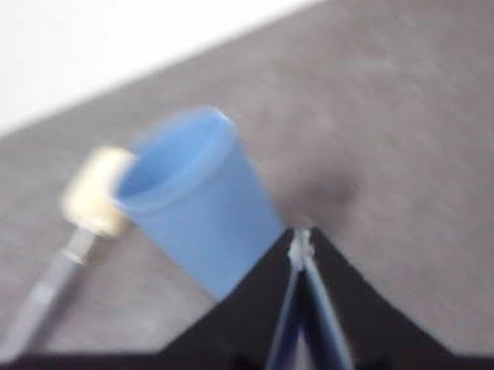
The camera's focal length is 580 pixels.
Prompt: What's the along-axis gap between the gripper tips and the light blue cup at pixel (191, 190) (centimeters)? Roughly is fine.
Response: approximately 16 cm

Prompt: Does the light blue cup at pixel (191, 190) lie left or right of the jaws?
Response: left

